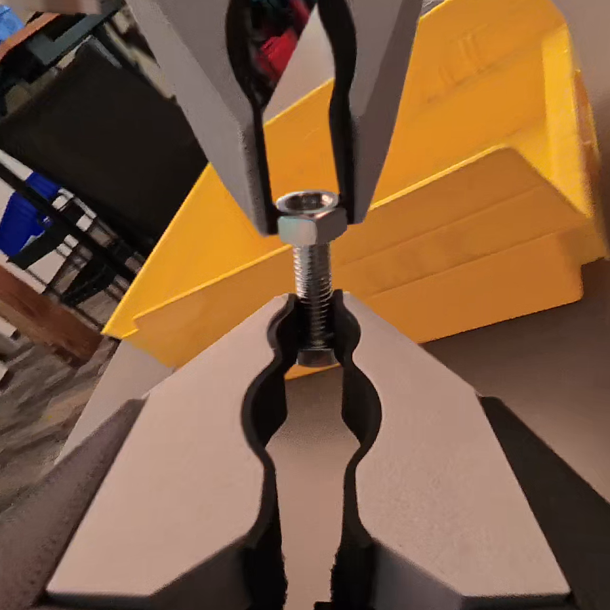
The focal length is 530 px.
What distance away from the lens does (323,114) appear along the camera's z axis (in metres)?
0.431

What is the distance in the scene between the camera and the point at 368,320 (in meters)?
0.117

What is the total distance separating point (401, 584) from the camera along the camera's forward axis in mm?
65

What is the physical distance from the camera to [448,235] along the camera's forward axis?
23.6 centimetres

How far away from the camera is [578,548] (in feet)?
0.215

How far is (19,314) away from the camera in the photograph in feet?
9.400

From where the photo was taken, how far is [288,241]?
12.6 cm
